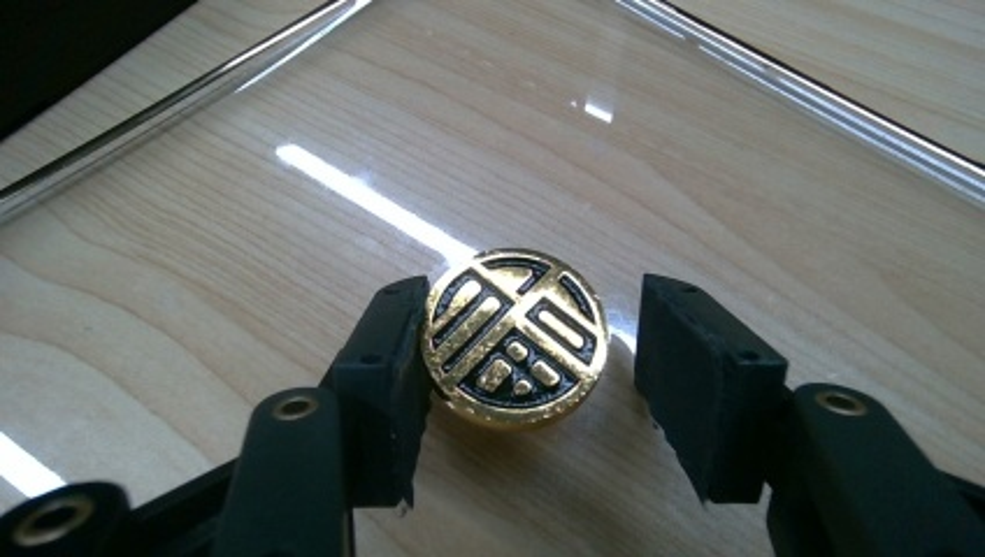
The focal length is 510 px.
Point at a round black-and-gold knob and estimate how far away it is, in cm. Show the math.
Pixel: (514, 342)
Edges: (515, 249), (515, 428)
Apparent span = 428 - 249 = 179 px
Actual span ~ 3.3 cm
Distance from the camera = focal length * actual span / apparent span = 510 * 3.3 / 179 = 9.4 cm
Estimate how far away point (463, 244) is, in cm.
13.0
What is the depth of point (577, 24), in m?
0.17
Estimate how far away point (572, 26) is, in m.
0.17
